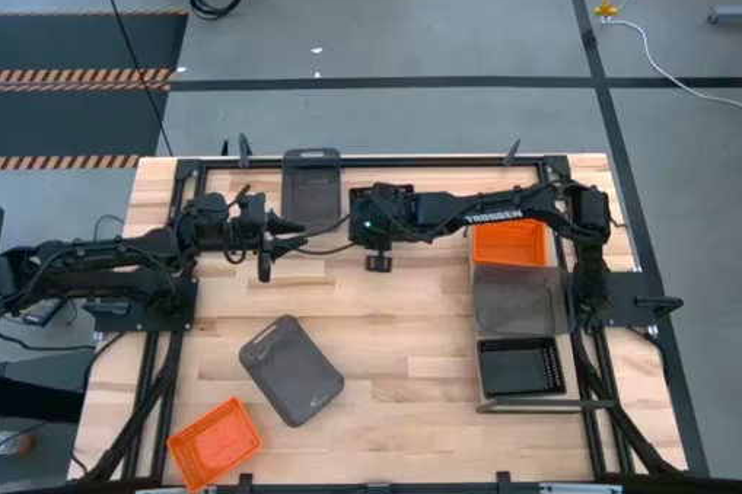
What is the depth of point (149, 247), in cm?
80.5
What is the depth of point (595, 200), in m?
0.709
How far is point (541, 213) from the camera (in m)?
0.698
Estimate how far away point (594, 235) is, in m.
0.697
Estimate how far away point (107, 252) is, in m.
0.758
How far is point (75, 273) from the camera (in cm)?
79.9
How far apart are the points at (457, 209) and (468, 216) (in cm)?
2.5
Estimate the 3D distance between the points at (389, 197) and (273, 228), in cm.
24.3
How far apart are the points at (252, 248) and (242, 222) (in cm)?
6.2
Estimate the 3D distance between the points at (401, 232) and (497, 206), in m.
0.169
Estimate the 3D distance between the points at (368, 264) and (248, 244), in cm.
23.5
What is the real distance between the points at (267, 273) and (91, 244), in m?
0.288
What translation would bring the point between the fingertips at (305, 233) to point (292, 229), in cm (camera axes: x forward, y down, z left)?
0.6, -0.9, 2.7
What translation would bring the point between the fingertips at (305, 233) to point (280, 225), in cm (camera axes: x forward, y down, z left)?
-0.7, -1.7, 4.8
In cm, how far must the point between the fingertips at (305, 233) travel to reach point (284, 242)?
5.4
